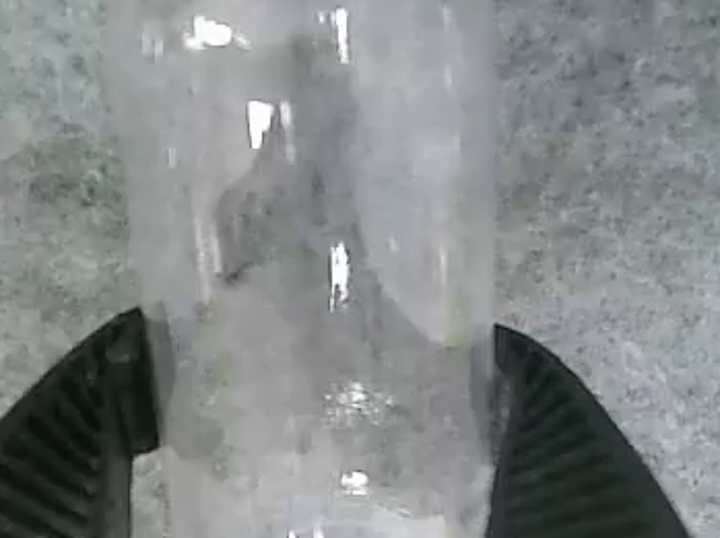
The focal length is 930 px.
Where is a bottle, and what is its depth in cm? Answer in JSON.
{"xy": [304, 89], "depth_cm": 11.5}
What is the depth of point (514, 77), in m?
0.13
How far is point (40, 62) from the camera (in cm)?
12.4
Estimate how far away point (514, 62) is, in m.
0.13
